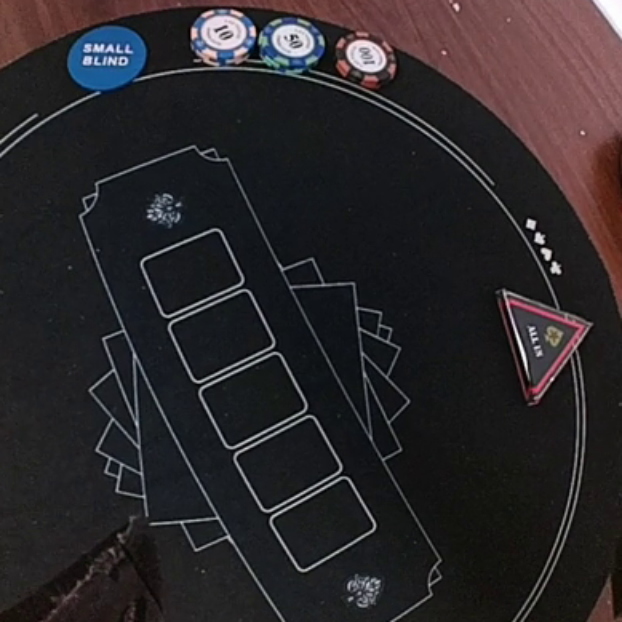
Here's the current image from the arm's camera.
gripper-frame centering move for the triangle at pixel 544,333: 9.3 centimetres to the right, then 7.4 centimetres down
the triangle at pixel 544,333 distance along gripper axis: 21.0 centimetres
